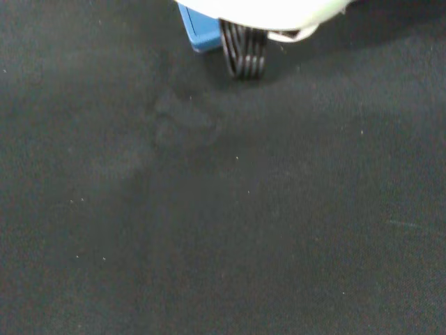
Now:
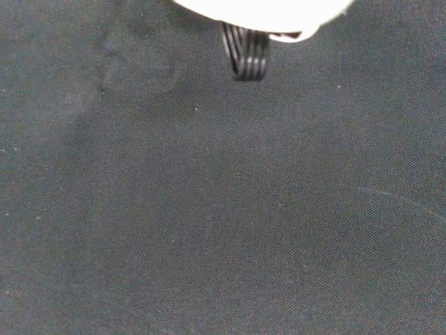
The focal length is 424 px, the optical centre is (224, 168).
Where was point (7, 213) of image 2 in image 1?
[77, 256]
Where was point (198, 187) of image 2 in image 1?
[242, 226]
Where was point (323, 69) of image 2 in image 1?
[345, 118]
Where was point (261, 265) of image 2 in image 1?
[304, 294]
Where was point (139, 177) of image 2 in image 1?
[190, 219]
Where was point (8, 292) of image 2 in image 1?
[80, 326]
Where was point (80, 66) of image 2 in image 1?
[135, 126]
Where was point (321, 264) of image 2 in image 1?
[358, 291]
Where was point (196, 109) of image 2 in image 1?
[236, 158]
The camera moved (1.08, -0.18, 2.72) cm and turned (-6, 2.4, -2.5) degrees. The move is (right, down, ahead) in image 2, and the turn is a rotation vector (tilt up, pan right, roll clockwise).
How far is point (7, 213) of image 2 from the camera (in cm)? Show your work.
Match in image 1: (77, 256)
Lens distortion: small
Corrected for the turn = (77, 256) rotated by (6, -2.4, 2.5) degrees = (56, 205)
Disparity in x = 56 - 7 = 49 px
Pixels from centre = 56 - 224 = -168 px
Depth = (focal length * move right - pixels from centre * move ahead) / disparity = (424 * 1.08 - (-168) * 2.72) / 49 = (457.92 - (-456.96)) / 49 = 914.88 / 49 = 18.7 cm
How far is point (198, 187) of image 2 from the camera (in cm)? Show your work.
Match in image 1: (242, 226)
Lens distortion: small
Corrected for the turn = (242, 226) rotated by (6, -2.4, 2.5) degrees = (223, 182)
Disparity in x = 223 - 198 = 25 px
Pixels from centre = 223 - 224 = -1 px
Depth = (focal length * move right - pixels from centre * move ahead) / disparity = (424 * 1.08 - (-1) * 2.72) / 25 = (457.92 - (-2.72)) / 25 = 460.64 / 25 = 18.4 cm
